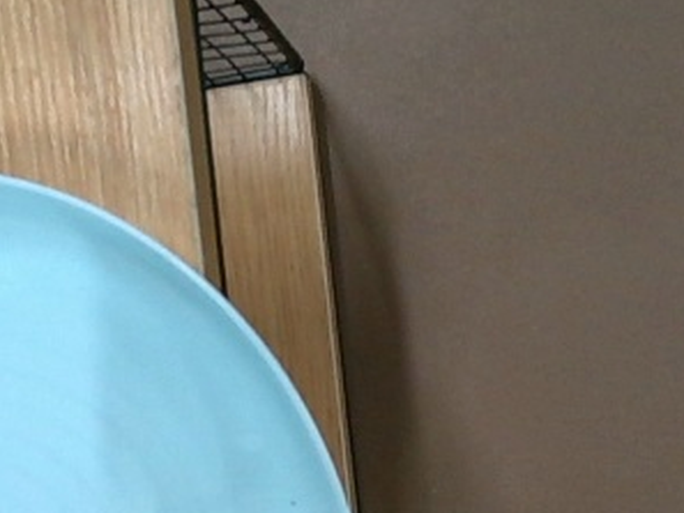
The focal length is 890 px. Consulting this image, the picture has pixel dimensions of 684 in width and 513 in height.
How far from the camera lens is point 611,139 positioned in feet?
1.102

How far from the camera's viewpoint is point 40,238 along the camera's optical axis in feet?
0.590

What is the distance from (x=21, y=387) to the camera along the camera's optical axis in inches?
7.32

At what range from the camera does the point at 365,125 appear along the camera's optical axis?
1.147 ft

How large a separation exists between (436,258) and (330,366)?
0.193 feet

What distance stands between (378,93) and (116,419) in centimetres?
20.3

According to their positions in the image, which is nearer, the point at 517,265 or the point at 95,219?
the point at 95,219

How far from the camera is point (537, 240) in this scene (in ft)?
1.110

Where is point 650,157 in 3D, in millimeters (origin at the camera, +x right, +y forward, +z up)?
(111, 333, 35)

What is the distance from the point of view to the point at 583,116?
0.338m

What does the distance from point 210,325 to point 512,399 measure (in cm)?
19.1

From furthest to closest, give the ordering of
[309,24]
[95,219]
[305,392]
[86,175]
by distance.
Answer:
[309,24]
[305,392]
[86,175]
[95,219]

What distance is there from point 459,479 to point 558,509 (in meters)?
0.038

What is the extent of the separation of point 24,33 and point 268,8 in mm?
174

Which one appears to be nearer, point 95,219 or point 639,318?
point 95,219

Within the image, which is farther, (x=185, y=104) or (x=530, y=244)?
(x=530, y=244)

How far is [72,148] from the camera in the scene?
0.633 feet

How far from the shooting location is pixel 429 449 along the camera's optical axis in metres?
0.340

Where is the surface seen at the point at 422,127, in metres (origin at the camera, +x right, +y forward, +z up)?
(0.030, 0.347, 0.048)

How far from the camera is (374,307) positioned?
345 millimetres

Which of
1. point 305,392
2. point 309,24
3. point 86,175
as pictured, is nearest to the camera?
point 86,175

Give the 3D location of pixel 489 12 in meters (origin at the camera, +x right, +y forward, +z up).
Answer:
(0.054, 0.345, 0.090)

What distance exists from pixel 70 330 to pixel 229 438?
0.134 feet
